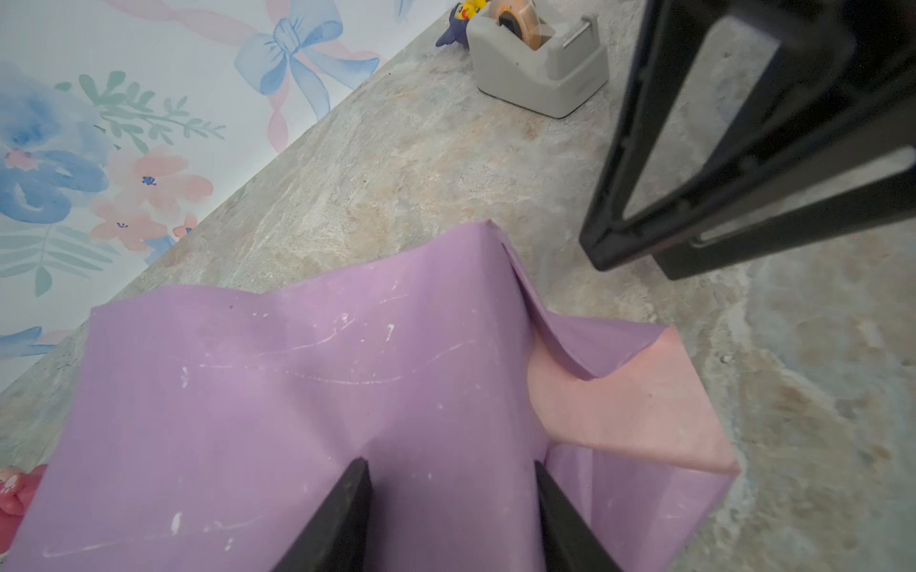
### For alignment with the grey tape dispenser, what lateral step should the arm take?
Something like 7.1 centimeters right.

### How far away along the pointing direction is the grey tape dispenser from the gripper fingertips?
Approx. 21.9 centimeters.

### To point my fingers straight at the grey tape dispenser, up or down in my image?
Up, toward the grey tape dispenser.

